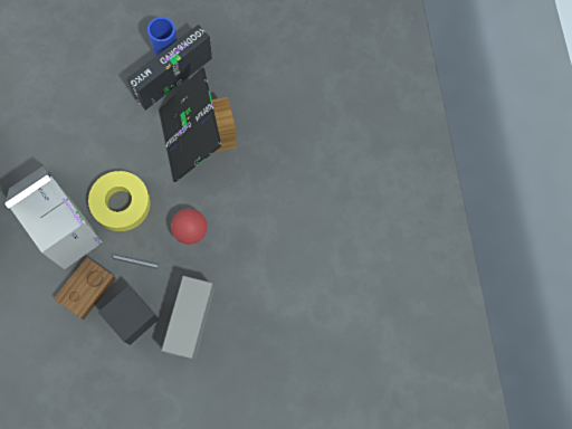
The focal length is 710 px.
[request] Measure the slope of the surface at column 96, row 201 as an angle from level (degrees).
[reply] 0
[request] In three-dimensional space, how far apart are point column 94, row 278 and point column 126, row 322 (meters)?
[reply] 0.077
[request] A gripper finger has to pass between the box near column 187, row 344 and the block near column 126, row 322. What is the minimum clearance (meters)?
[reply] 0.019
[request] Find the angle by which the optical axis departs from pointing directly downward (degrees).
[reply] 15
